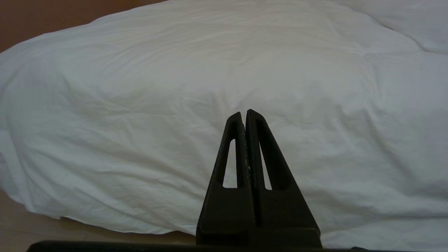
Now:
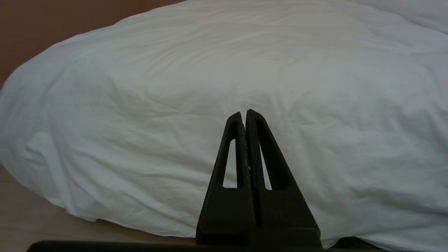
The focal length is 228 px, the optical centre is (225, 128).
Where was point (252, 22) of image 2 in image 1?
[222, 22]
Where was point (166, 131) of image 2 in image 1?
[118, 130]
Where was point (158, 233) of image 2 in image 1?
[116, 230]
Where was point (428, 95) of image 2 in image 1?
[369, 94]
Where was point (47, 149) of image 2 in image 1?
[5, 147]
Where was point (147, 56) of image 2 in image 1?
[105, 55]
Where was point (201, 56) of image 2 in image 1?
[157, 55]
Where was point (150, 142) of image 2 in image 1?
[103, 141]
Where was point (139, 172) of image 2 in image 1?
[93, 169]
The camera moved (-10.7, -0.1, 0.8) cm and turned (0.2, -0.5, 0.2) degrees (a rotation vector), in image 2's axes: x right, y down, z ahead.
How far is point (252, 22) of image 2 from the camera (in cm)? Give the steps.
In image 1: (222, 22)
Lens distortion: small
Without the rotation = (222, 22) rotated by (-0.2, 0.5, -0.2) degrees = (224, 23)
Shift in x = 224 - 252 = -28 px
Pixels from centre = 224 - 225 = -1 px
Depth = (focal length · move right - pixels from centre · move ahead) / shift = (228 · (-10.7) - (-1) · 0.8) / (-28) = (-2439.6 - (-0.8)) / (-28) = -2438.8 / (-28) = 87.1 cm
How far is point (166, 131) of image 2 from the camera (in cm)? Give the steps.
In image 1: (118, 130)
Lens distortion: small
Without the rotation = (118, 130) rotated by (-0.2, 0.5, -0.2) degrees = (120, 131)
Shift in x = 120 - 166 = -46 px
Pixels from centre = 120 - 225 = -105 px
Depth = (focal length · move right - pixels from centre · move ahead) / shift = (228 · (-10.7) - (-105) · 0.8) / (-46) = (-2439.6 - (-84)) / (-46) = -2355.6 / (-46) = 51.2 cm
